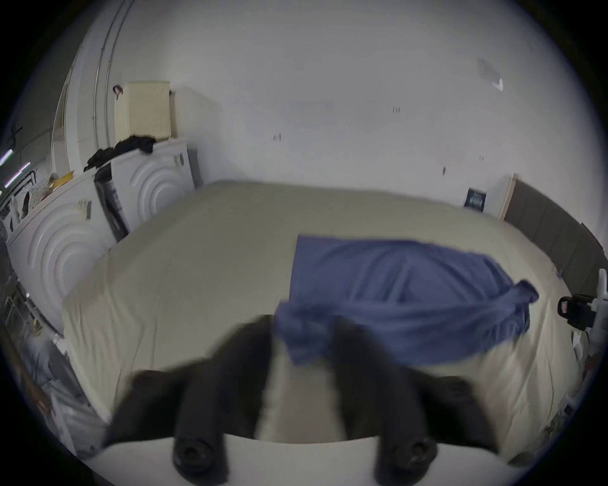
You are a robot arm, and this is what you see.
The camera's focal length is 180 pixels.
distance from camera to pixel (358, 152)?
865mm

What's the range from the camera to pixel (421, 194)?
897mm

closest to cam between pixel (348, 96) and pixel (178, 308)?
Pixel (178, 308)

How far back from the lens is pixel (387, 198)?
800mm

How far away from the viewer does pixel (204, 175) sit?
1132mm

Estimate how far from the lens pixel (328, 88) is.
697mm

